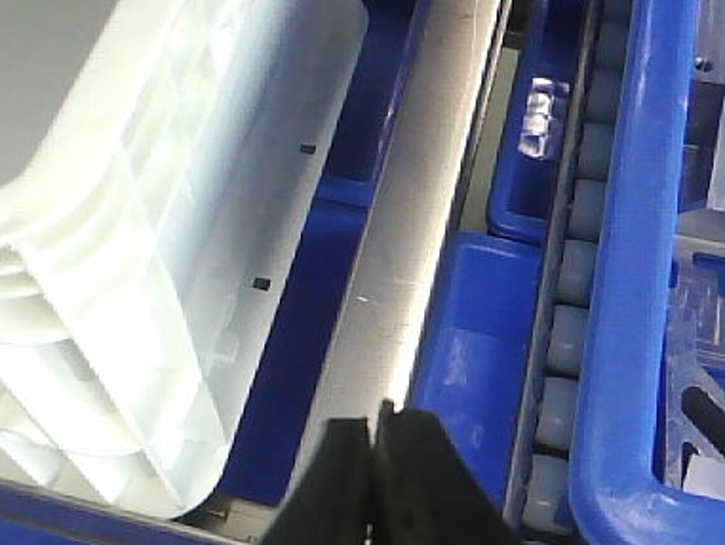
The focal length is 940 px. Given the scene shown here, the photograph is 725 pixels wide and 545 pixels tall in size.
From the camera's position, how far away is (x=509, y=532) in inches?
3.54

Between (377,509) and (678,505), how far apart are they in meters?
0.136

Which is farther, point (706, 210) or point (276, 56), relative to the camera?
point (706, 210)

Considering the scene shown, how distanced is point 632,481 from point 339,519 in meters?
0.149

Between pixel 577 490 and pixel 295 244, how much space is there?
0.722 feet

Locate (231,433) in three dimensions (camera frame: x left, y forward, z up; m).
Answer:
(0.050, 0.367, -0.062)

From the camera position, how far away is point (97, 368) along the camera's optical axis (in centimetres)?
24.1

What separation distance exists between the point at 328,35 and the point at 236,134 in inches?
5.80

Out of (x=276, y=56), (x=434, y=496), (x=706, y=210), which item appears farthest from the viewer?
(x=706, y=210)

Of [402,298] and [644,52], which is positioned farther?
[402,298]

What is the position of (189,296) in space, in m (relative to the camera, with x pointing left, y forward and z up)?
(0.060, 0.327, -0.008)

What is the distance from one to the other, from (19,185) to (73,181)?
10 millimetres

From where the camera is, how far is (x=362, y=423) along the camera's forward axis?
0.113 metres

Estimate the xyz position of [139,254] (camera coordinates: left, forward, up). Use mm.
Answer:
(55, 237, 5)

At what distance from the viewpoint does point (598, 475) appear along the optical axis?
0.734 feet

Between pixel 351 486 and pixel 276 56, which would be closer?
pixel 351 486

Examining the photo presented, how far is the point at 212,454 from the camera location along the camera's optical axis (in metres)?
0.358

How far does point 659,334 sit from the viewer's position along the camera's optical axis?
0.243 metres

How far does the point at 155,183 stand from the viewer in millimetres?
235

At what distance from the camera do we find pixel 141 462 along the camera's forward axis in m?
0.335

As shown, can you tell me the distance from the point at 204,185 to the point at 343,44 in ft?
0.636

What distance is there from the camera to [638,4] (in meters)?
0.300

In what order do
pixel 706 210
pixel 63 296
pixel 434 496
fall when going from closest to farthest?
1. pixel 434 496
2. pixel 63 296
3. pixel 706 210
